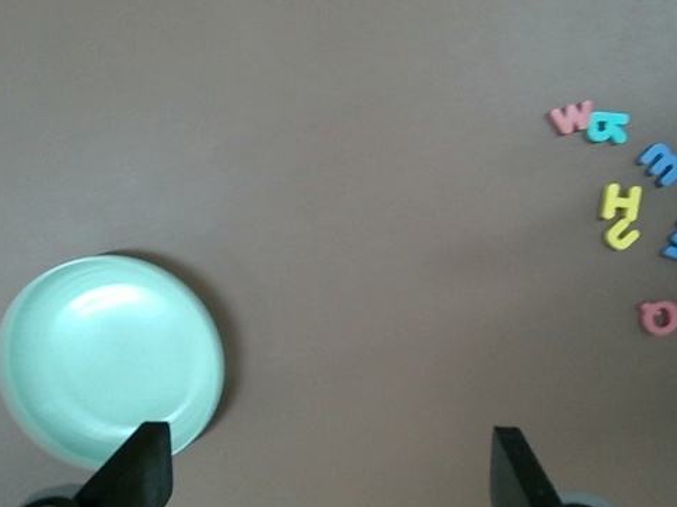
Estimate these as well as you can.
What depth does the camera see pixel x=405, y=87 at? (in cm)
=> 47.0 cm
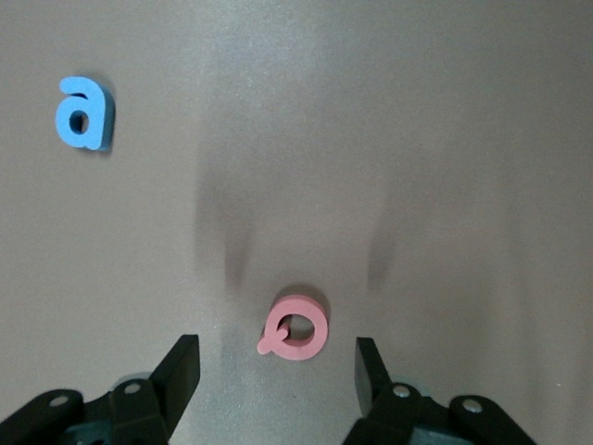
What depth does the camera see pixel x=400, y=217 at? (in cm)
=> 17.8 cm
